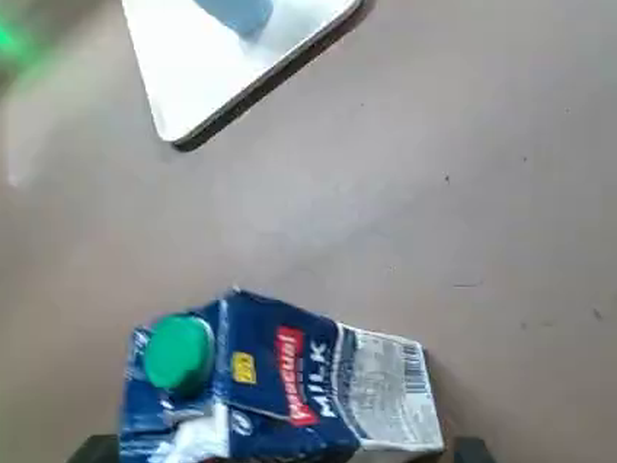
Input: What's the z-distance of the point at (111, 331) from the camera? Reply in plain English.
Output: It's 0.546 meters away.
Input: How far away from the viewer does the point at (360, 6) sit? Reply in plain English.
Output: The point at (360, 6) sits about 0.542 meters away.
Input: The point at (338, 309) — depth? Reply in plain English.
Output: Estimated at 0.427 meters.
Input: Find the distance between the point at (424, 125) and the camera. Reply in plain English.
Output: Maybe 0.452 meters.
